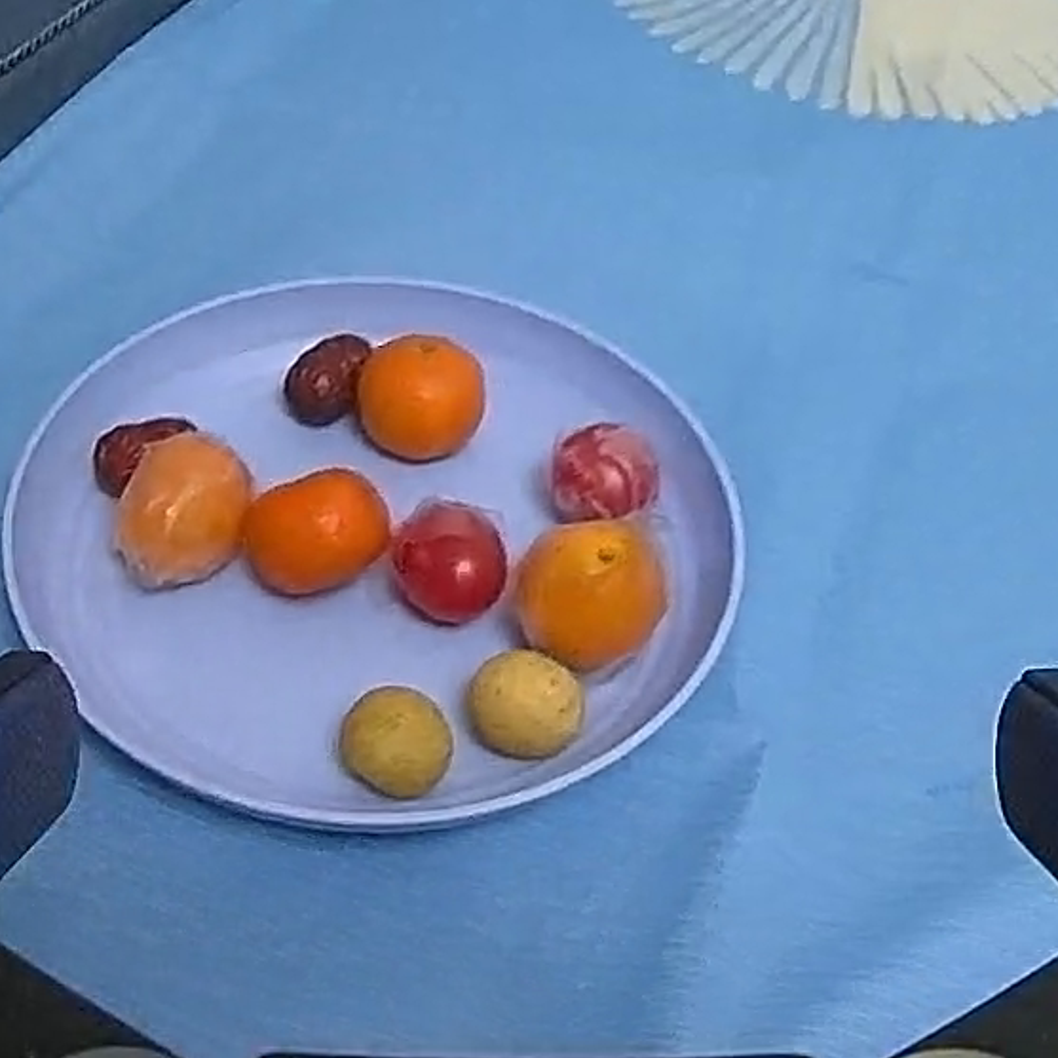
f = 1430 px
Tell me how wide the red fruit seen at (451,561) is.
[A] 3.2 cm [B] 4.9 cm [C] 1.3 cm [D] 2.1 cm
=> A
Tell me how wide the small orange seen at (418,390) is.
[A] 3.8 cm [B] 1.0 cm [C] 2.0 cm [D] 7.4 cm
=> A
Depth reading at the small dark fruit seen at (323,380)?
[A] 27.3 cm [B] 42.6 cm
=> B
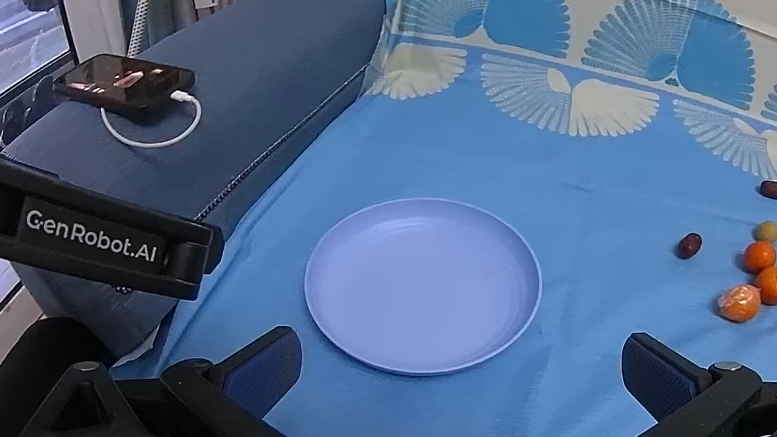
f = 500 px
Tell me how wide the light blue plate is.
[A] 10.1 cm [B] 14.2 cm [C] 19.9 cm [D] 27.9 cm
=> C
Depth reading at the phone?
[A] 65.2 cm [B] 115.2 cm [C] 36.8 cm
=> C
